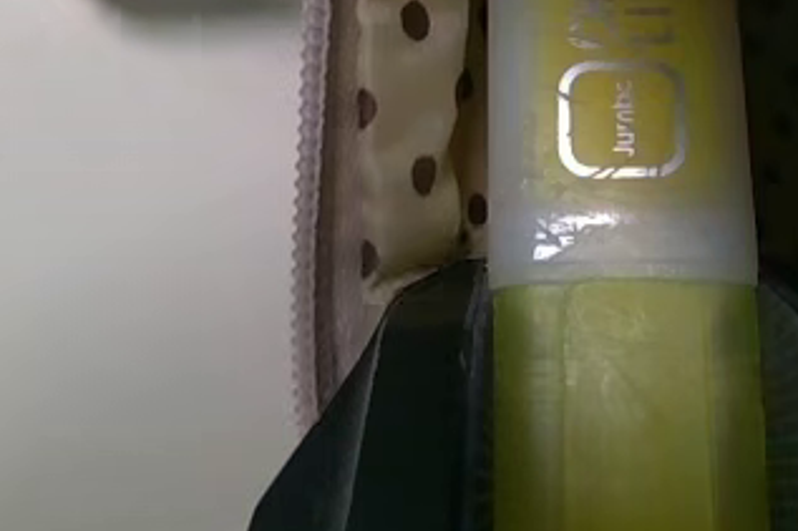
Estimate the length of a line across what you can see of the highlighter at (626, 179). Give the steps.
Physical size ≈ 2.4 cm
Endpoints: (490, 181), (750, 178)
Size in the image = √((750 - 490)² + (181 - 178)²) = 260 px
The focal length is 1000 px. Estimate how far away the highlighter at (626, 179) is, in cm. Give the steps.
Distance from the camera = focal length × physical size / size in the image = 1000 × 2.4 / 260 = 9.2 cm
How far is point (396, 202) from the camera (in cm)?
9.7
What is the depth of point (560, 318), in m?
0.088
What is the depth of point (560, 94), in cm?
9.2
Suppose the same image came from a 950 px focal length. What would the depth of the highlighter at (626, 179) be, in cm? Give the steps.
Distance from the camera = focal length × physical size / size in the image = 950 × 2.4 / 260 = 8.8 cm
